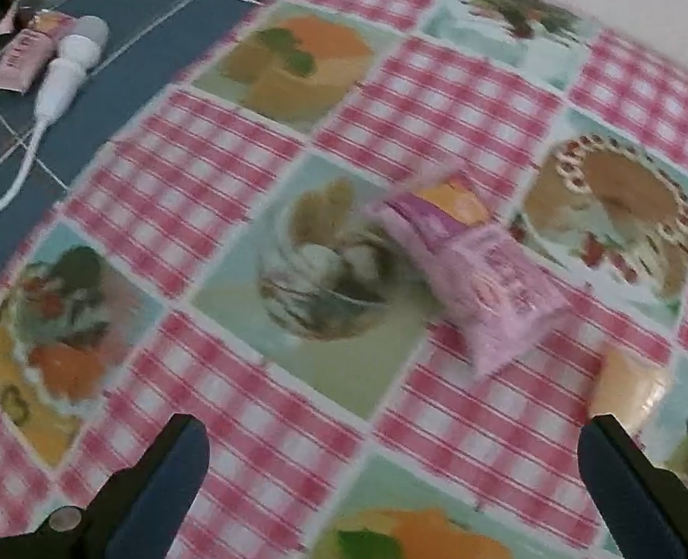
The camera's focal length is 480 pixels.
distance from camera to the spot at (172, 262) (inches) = 10.0
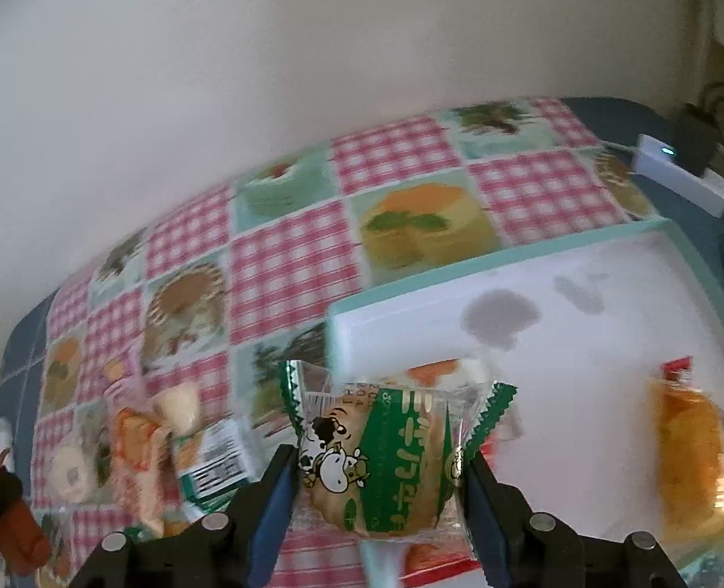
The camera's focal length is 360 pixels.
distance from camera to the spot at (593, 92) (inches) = 14.3
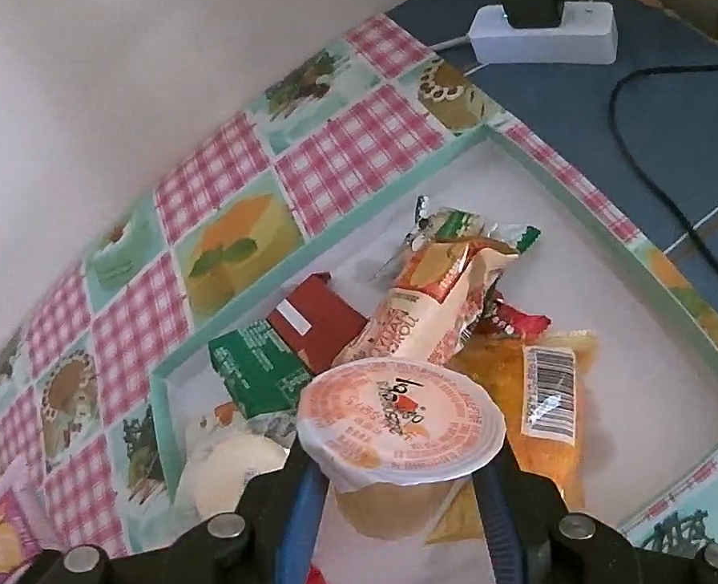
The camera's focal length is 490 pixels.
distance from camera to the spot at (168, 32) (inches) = 15.7
